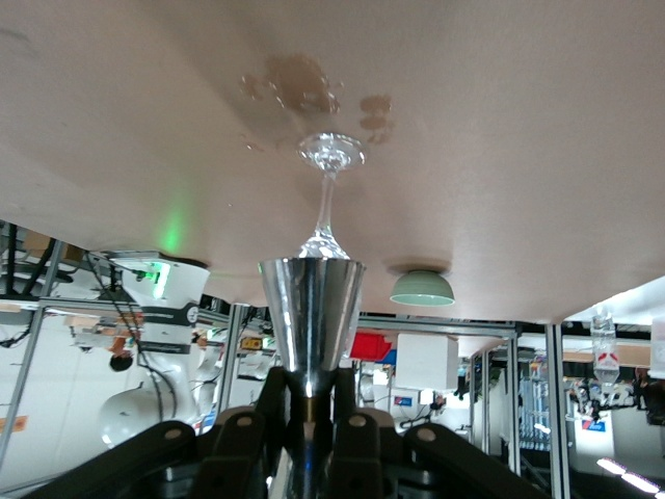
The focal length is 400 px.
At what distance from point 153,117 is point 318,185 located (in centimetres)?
18.8

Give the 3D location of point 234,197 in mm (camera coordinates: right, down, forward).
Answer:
(-133, -75, 530)

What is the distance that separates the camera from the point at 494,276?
32.61 inches

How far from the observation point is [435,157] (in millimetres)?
388

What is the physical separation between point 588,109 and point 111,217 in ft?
2.192

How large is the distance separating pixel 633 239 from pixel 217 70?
57.4cm

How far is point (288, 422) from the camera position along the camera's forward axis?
0.470 ft

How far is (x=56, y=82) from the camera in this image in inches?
12.72

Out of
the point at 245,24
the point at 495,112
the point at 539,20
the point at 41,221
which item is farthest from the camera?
the point at 41,221

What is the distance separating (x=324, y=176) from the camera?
1.429 feet

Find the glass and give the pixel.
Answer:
(329,197)

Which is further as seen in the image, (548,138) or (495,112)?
(548,138)

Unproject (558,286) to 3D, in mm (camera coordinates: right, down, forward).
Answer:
(480, 70, 862)

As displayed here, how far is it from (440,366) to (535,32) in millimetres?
2012

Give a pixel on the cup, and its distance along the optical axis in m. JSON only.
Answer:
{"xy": [312, 306], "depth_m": 0.134}

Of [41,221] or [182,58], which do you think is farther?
[41,221]

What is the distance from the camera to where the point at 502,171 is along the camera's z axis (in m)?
0.401

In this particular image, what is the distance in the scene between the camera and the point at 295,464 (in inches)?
5.28

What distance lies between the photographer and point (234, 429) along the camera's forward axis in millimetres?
114
